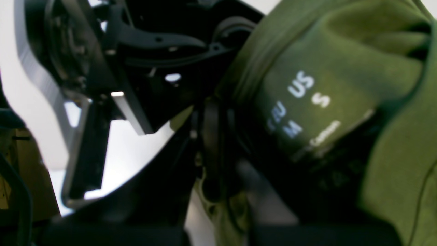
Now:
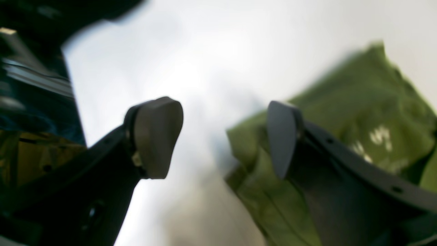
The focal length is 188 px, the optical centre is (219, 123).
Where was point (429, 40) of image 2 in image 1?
out of view
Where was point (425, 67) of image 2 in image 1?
out of view
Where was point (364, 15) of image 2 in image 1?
out of view
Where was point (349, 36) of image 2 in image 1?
out of view
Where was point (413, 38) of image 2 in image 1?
out of view
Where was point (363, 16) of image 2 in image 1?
out of view
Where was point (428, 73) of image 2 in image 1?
out of view
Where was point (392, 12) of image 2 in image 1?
out of view
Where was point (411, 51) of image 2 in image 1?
out of view
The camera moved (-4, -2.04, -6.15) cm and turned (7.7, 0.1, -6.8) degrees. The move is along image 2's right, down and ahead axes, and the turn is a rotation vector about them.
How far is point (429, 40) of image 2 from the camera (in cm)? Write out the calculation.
Match in image 1: out of view, so can't triangulate
Depth ≈ 16.3 cm
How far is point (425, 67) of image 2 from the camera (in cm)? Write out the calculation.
Match in image 1: out of view, so can't triangulate
Depth ≈ 16.0 cm
